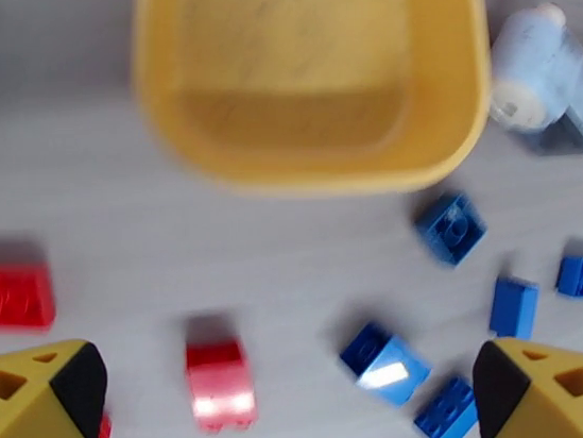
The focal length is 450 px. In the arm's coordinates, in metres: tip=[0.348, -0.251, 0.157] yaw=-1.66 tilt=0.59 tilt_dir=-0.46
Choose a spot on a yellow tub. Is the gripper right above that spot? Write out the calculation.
Yellow tub: at (312, 45)
Going straight down, the gripper lands at: (212, 273)
Error right in the picture ~ 0.054 m
Error up in the picture ~ 0.125 m
Picture right, in the arm's axes = (cos(yaw), sin(yaw)) = (cos(-1.66), sin(-1.66)) = (-0.089, -0.996)
Picture up, in the arm's axes = (-sin(yaw), cos(yaw)) = (0.996, -0.089)
Move = error right * picture right + error up * picture up = 0.054 * (-0.089, -0.996) + 0.125 * (0.996, -0.089) = (0.120, -0.065) m
Target = tip + move = (0.348, -0.251) + (0.120, -0.065) = (0.468, -0.316) m
Length of the move = sqrt(0.120**2 + (-0.065)**2) = 0.136 m
Lined up (within 0.02 m)? 0.136 >= 0.02, so no
